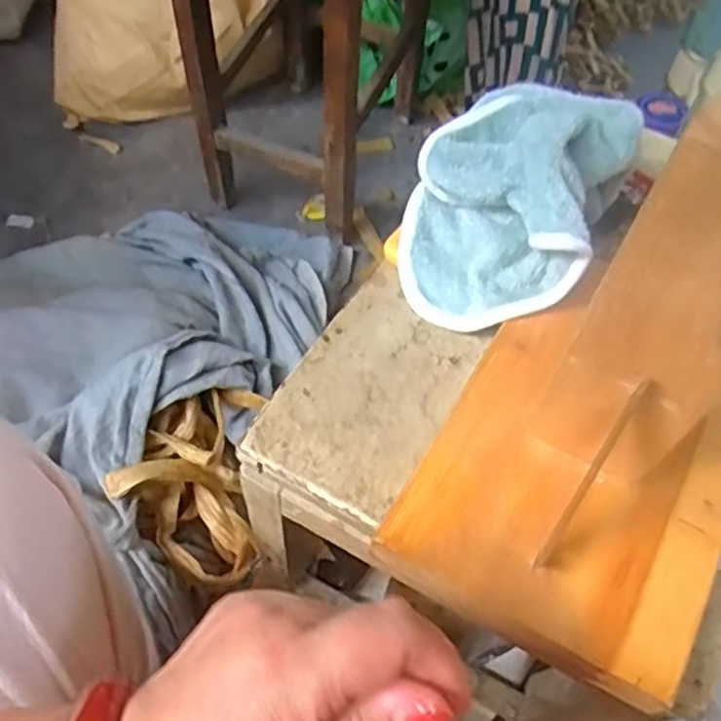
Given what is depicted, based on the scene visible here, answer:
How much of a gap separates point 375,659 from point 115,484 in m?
0.572

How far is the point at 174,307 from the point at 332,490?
1.672ft

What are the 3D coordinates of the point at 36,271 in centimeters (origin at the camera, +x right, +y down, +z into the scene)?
(-41.5, -11.4, 93.3)

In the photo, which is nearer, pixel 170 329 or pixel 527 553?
pixel 527 553

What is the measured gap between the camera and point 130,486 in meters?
0.731

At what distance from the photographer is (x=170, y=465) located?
76.3cm

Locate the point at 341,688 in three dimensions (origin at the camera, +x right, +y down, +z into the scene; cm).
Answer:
(-0.6, 9.6, 21.3)

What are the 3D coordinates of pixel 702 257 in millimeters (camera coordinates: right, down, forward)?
(104, -31, 221)

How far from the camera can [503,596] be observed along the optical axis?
31.8 centimetres

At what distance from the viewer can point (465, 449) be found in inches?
13.87

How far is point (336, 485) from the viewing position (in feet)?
1.207

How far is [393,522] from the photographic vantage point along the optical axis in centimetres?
33.2

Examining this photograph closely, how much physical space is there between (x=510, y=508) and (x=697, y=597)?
0.089m

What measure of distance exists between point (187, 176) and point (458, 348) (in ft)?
2.631

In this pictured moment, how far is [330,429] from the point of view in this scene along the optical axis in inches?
15.12

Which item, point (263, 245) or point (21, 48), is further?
point (21, 48)

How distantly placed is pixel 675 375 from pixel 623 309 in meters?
0.038

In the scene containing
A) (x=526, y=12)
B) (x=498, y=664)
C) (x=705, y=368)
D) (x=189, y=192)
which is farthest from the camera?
(x=189, y=192)

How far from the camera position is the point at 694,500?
1.135 ft

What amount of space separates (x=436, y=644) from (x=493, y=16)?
89.8 centimetres

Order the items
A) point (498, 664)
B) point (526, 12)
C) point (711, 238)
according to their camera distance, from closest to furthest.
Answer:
point (711, 238), point (498, 664), point (526, 12)

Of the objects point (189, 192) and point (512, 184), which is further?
point (189, 192)

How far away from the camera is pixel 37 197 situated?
1.092 m
